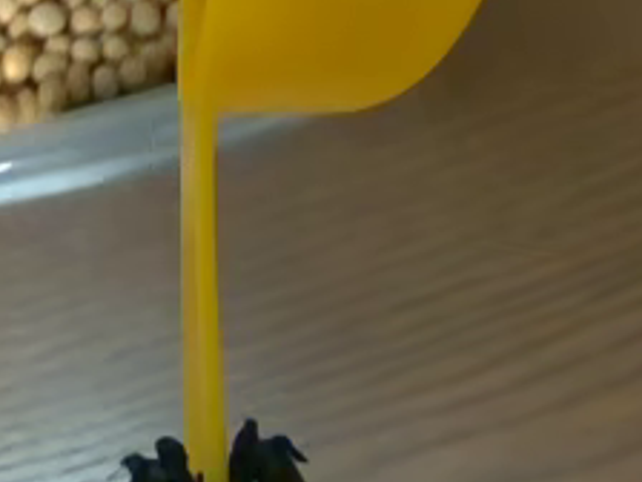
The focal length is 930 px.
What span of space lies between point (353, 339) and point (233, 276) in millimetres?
35

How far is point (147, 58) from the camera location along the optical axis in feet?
0.610

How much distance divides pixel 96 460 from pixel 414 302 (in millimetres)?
93

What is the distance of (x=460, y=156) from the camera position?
0.248 metres

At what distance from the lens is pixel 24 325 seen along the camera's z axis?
9.28 inches

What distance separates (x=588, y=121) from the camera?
25.1 centimetres

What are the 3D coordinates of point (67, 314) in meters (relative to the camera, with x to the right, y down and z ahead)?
(-0.066, 0.019, 0.237)

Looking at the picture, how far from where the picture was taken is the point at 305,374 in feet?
0.808

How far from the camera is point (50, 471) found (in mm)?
239

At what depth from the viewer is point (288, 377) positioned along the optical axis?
24.6 cm

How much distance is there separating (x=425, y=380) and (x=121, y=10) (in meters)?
0.125

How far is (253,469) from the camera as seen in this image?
86mm

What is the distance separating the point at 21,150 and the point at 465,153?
123 millimetres

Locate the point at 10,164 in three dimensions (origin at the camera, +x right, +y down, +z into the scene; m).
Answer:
(-0.058, -0.014, 0.166)

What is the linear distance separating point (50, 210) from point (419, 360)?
0.340 feet

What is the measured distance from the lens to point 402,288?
0.814ft

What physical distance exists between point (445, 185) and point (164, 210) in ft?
0.239

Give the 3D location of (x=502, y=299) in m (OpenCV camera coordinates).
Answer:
(0.046, 0.015, 0.252)
